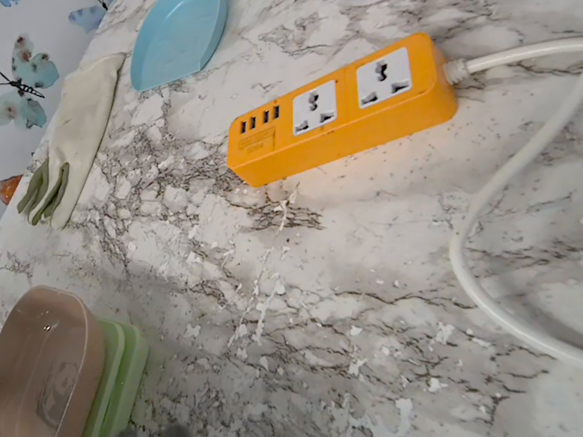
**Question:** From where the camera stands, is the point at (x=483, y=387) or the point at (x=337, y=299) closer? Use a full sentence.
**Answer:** The nearer to the camera, of the point at (x=483, y=387) and the point at (x=337, y=299), is the point at (x=483, y=387).

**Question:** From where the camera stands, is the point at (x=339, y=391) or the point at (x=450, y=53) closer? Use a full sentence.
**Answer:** The nearer to the camera, of the point at (x=339, y=391) and the point at (x=450, y=53), is the point at (x=339, y=391).

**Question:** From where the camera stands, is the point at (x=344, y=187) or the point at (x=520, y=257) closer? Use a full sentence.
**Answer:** The nearer to the camera, of the point at (x=344, y=187) and the point at (x=520, y=257), is the point at (x=520, y=257).

